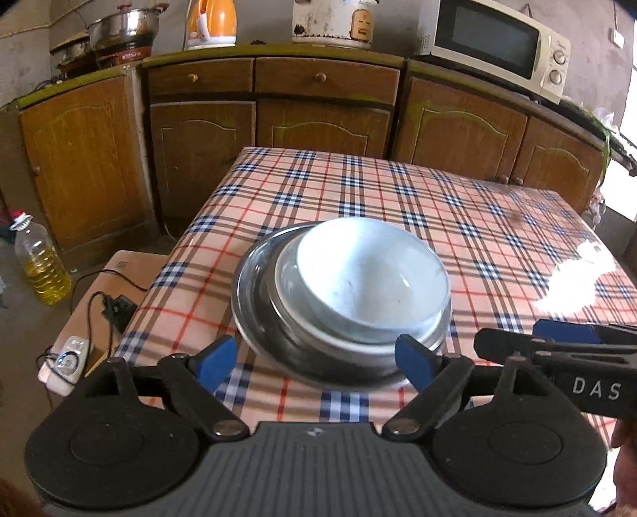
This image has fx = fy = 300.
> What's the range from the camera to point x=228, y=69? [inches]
24.9 inches
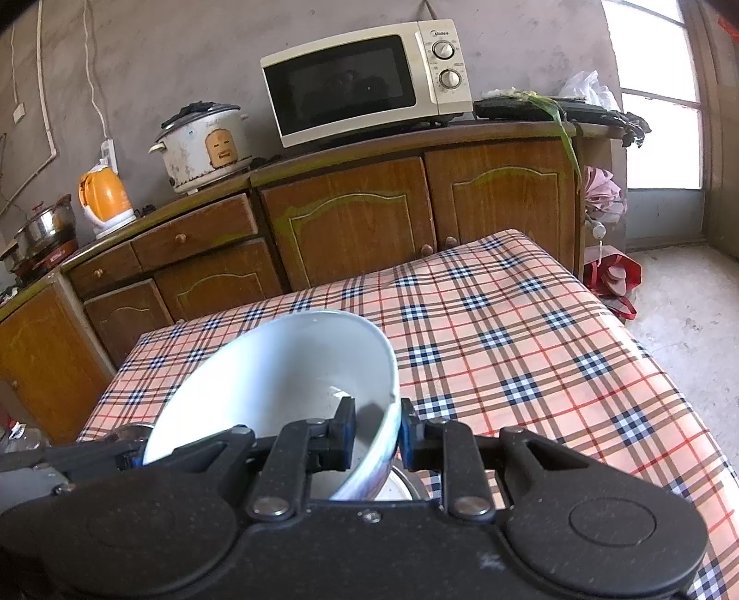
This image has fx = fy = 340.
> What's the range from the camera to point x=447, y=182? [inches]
27.3 inches
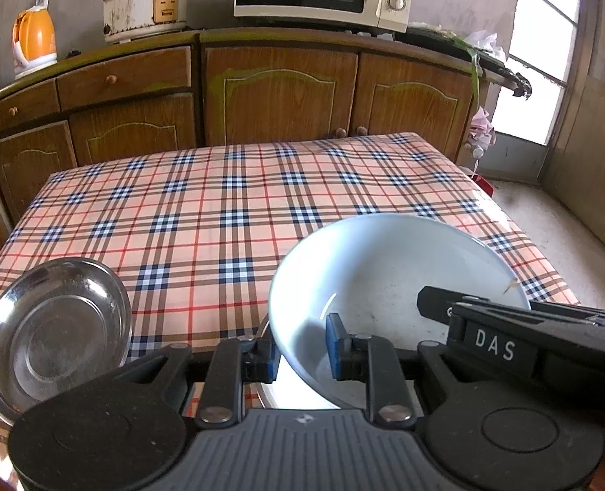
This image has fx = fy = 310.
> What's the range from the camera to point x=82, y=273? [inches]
11.1 inches
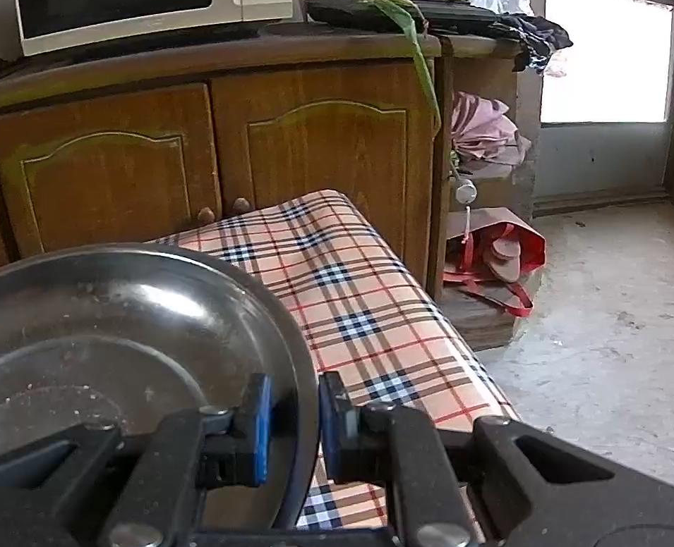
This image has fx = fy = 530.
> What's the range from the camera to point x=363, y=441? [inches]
3.9 inches
